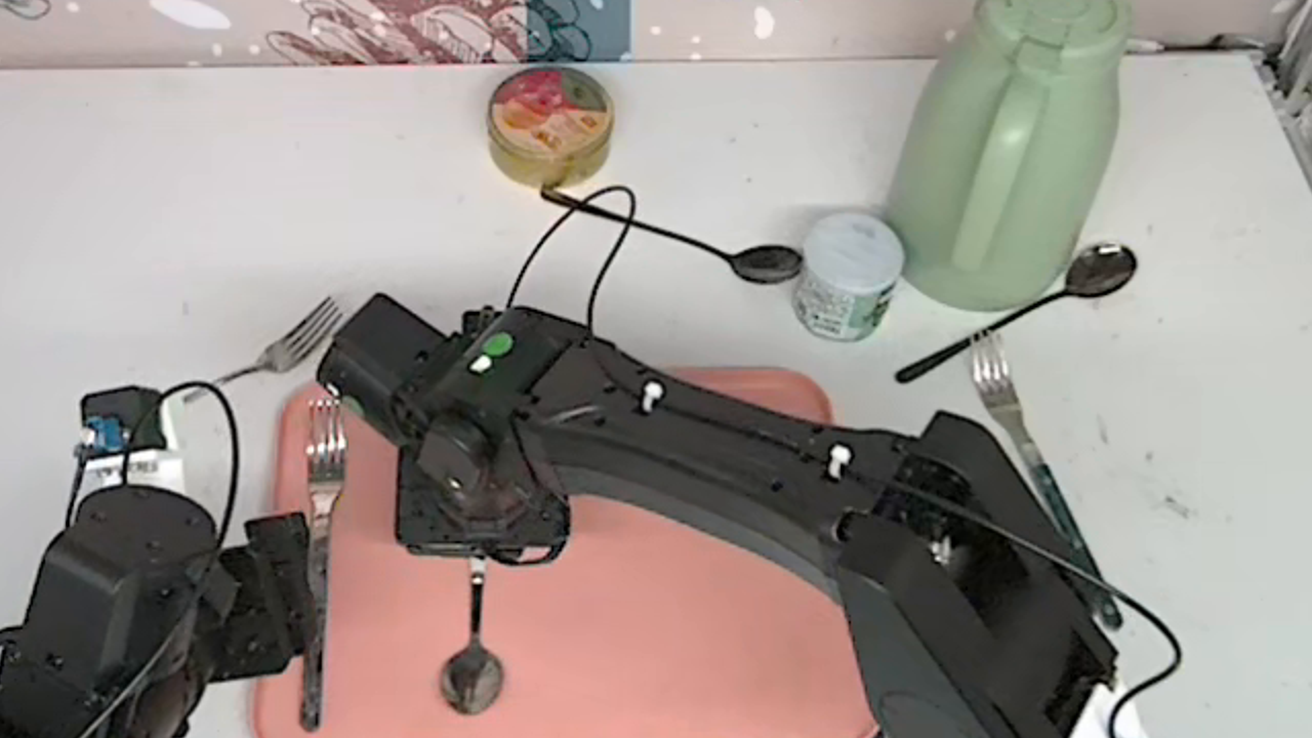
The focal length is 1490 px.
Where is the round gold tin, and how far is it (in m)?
(548, 130), 1.158 m
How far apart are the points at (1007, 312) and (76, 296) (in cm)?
68.4
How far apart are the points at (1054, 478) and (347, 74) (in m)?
0.641
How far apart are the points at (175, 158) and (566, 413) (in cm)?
61.3
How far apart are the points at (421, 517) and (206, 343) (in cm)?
27.3
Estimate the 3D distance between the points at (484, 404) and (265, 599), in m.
0.135
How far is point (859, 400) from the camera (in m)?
1.030
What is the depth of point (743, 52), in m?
1.269
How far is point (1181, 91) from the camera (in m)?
1.246
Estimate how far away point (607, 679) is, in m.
0.904
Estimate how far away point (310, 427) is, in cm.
100.0
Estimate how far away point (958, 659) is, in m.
0.573
